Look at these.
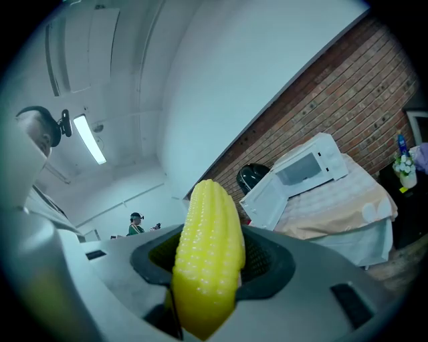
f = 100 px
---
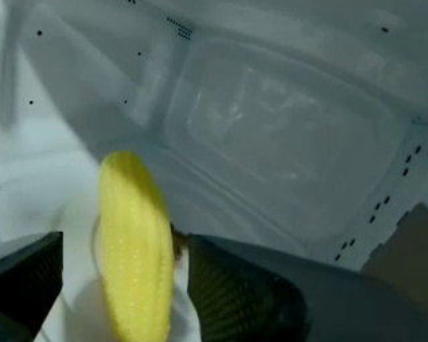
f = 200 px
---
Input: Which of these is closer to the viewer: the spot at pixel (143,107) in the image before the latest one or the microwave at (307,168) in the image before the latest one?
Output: The microwave at (307,168) in the image before the latest one, by the look of it.
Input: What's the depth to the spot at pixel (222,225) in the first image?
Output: About 9 cm.
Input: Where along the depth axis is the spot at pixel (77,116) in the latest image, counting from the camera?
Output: 16 cm, roughly.
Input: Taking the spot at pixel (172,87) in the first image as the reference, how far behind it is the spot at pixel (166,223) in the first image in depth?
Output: It's 100 cm farther away.
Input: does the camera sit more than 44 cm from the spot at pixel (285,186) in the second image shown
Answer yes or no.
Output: No
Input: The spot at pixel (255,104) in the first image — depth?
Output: 67 cm, roughly.
